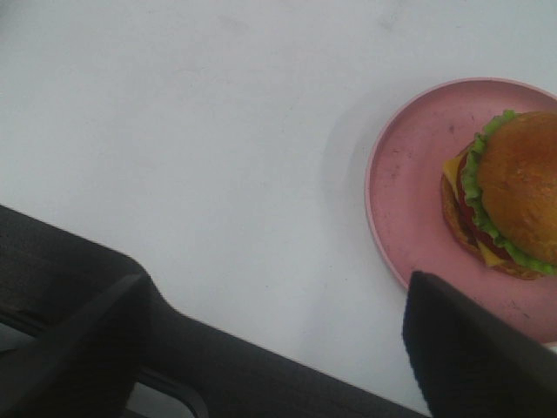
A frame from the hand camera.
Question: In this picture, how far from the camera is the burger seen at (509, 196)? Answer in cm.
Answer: 27.3 cm.

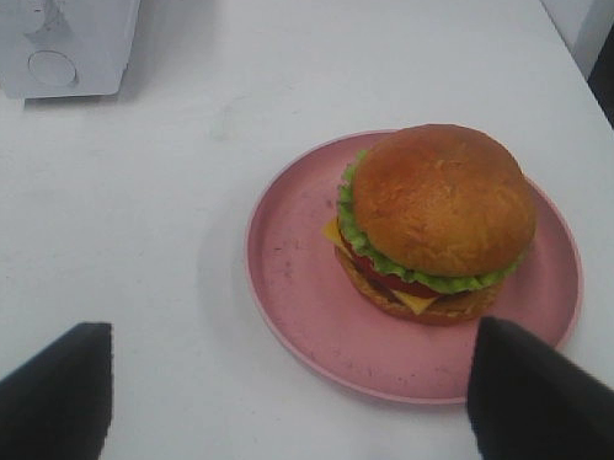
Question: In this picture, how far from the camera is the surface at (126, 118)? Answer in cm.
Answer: 51.2 cm.

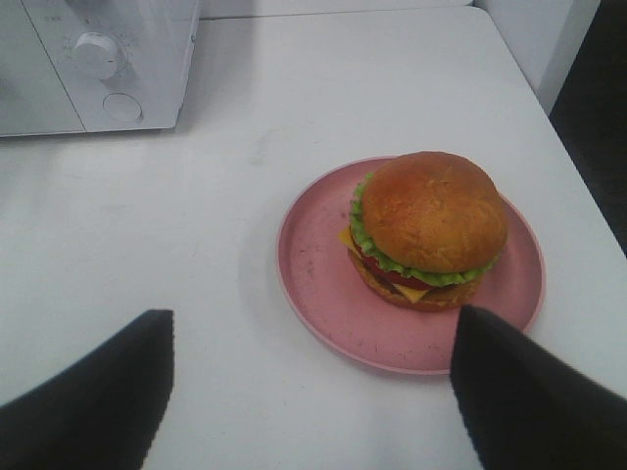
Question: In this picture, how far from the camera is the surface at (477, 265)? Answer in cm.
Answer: 33.5 cm.

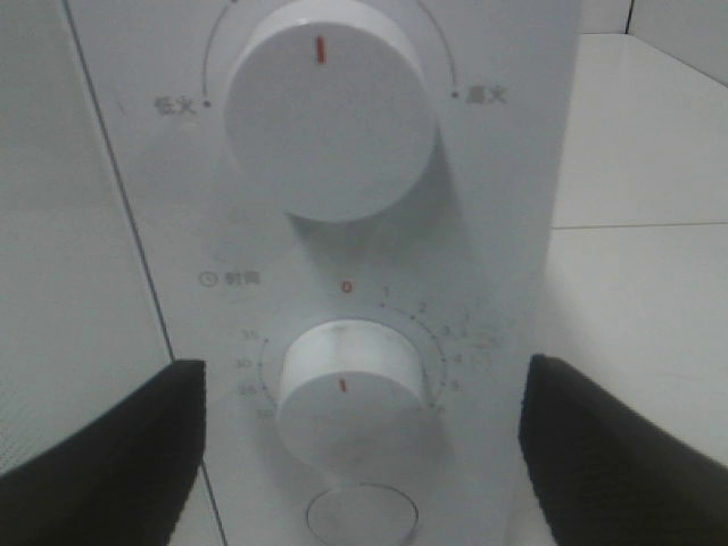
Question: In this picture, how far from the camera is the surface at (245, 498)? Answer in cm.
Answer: 17.8 cm.

